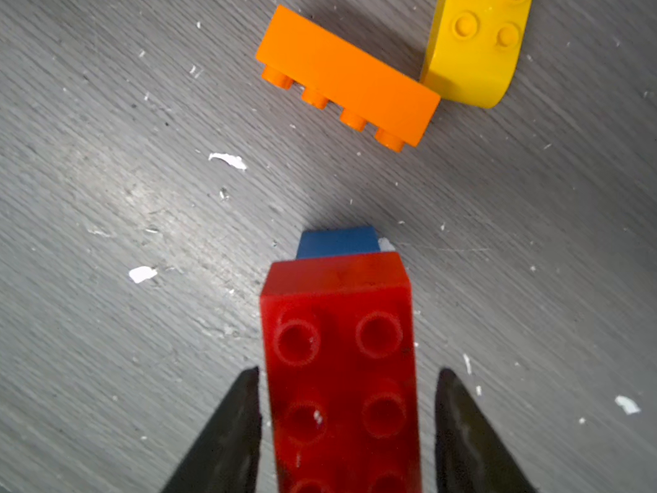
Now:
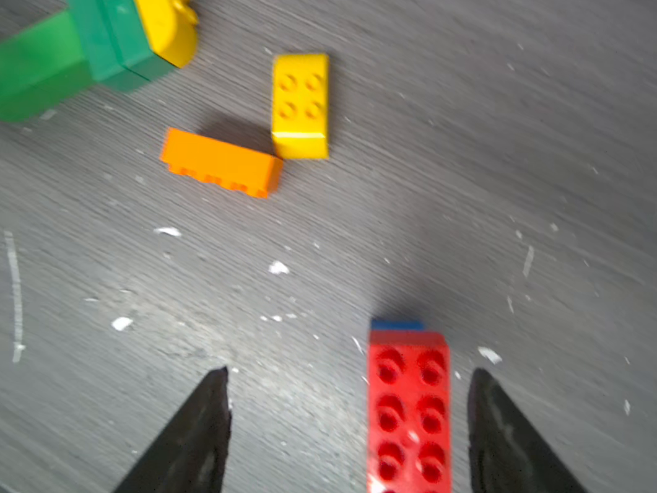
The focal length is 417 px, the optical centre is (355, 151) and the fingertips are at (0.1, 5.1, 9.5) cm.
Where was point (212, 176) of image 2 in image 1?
[331, 102]
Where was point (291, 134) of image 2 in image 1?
[462, 64]
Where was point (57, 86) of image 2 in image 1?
out of view
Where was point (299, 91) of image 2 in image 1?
out of view
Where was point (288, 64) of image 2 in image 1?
out of view
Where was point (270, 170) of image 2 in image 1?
[430, 116]
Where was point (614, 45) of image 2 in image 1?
out of view
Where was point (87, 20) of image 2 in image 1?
out of view
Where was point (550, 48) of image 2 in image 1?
out of view
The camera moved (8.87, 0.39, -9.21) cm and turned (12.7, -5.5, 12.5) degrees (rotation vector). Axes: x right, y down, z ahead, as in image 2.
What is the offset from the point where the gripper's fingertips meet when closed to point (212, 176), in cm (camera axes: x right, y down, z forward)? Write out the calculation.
Same point in image 1: (331, 102)
Lens distortion: small
Without the rotation = (331, 102) rotated by (-12.7, 5.5, -12.5) degrees = (371, 196)
Shift in x = 371 − 212 = 159 px
Pixels from centre = 371 − 355 = 16 px
Depth = (focal length × move right − pixels from centre × move ahead) ÷ shift = (417 × 8.87 − 16 × (-9.21)) ÷ 159 = (3698.79 − (-147.36)) ÷ 159 = 3846.15 ÷ 159 = 24.2 cm
Right of the camera = (x − centre x) × depth ÷ focal length = (212 − 355) × 24.2 ÷ 417 = -8.3 cm
Down from the camera = (y − centre y) × depth ÷ focal length = (176 − 151) × 24.2 ÷ 417 = 1.5 cm
From the fingertips = (right, down, depth) − fingertips = (-8.3, 1.5, 24.2) − (0.1, 5.1, 9.5) = (-8.4, -3.6, 14.7) cm
Is that point where the fingertips would close? no
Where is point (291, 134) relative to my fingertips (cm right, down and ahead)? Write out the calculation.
Same point in image 1: (462, 64)
Lens distortion: small
Without the rotation = (462, 64) rotated by (-12.7, 5.5, -12.5) degrees = (490, 131)
Shift in x = 490 − 291 = 199 px
Pixels from centre = 490 − 355 = 135 px
Depth = (focal length × move right − pixels from centre × move ahead) ÷ shift = (417 × 8.87 − 135 × (-9.21)) ÷ 199 = (3698.79 − (-1243.35)) ÷ 199 = 4942.14 ÷ 199 = 24.8 cm
Right of the camera = (x − centre x) × depth ÷ focal length = (291 − 355) × 24.8 ÷ 417 = -3.8 cm
Down from the camera = (y − centre y) × depth ÷ focal length = (134 − 151) × 24.8 ÷ 417 = -1.0 cm
From the fingertips = (right, down, depth) − fingertips = (-3.8, -1.0, 24.8) − (0.1, 5.1, 9.5) = (-3.9, -6.1, 15.3) cm
Is that point where the fingertips would close? no
